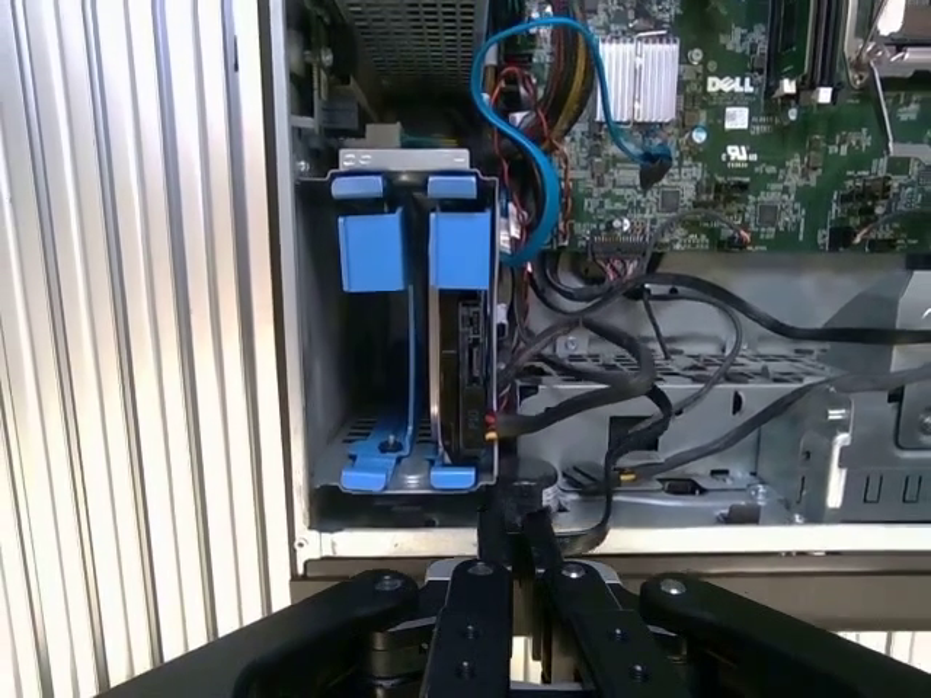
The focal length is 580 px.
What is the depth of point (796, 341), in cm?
35.2
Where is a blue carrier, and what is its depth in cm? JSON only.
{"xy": [371, 252], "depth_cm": 20.0}
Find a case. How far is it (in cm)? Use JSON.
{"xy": [698, 543], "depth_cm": 20.8}
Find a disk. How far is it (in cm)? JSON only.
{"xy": [476, 365], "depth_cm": 21.3}
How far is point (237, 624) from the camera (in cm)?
38.1
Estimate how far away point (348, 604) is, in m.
0.097
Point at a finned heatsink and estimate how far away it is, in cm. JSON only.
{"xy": [640, 76], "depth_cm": 31.5}
